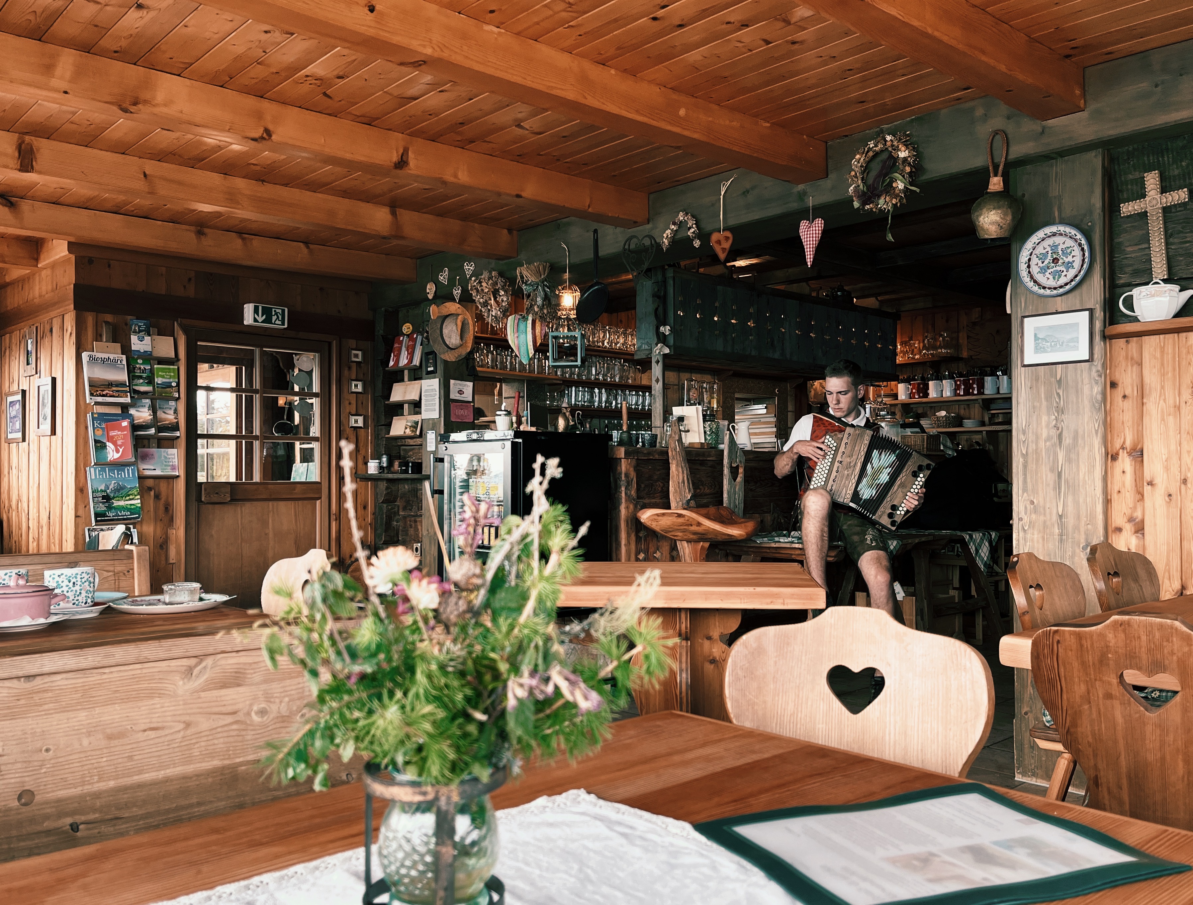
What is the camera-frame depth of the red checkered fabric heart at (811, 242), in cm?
488.7
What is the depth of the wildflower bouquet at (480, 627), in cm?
77.7
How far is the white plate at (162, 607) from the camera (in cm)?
253.9
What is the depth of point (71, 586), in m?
2.480
